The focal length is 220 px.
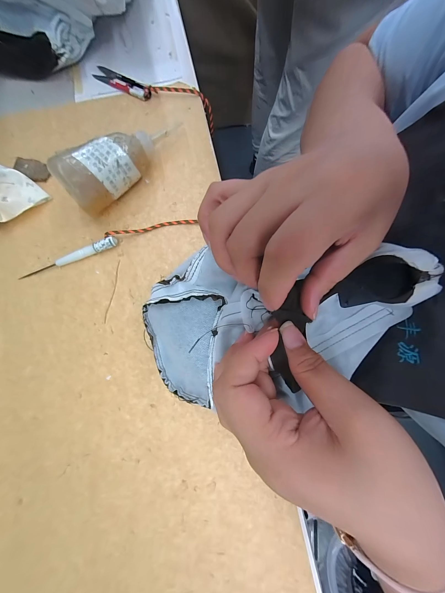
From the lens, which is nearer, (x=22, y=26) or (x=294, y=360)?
(x=294, y=360)

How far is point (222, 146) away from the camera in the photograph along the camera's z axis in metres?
1.312

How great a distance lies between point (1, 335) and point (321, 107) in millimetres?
454

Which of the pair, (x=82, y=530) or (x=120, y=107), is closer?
(x=82, y=530)

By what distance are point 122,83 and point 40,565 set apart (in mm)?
614

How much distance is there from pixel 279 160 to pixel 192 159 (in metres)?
0.549

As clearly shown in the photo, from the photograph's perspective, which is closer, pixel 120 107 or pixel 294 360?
pixel 294 360

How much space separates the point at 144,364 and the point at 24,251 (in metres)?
0.221

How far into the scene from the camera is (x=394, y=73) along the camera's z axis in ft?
0.629

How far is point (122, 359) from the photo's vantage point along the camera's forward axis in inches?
10.30

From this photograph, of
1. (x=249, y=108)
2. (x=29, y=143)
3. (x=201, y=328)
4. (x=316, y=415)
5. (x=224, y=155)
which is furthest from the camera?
(x=224, y=155)

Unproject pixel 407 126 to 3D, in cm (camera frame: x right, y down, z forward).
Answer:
(15.5, -14.3, 18.3)

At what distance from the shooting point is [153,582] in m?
0.217

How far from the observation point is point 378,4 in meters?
0.378

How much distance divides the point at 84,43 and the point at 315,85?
0.481 meters

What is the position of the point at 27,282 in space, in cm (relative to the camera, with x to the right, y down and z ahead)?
(-24.9, -1.8, 28.1)

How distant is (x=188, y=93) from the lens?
1.053 feet

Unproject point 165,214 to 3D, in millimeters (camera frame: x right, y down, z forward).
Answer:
(-76, -109, 293)

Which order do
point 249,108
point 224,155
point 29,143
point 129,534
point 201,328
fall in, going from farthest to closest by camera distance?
point 224,155 > point 249,108 > point 29,143 > point 129,534 > point 201,328

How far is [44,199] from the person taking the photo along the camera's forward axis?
0.975 ft

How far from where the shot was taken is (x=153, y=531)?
226mm

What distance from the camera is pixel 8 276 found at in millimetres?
281

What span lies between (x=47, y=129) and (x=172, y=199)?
0.753 feet
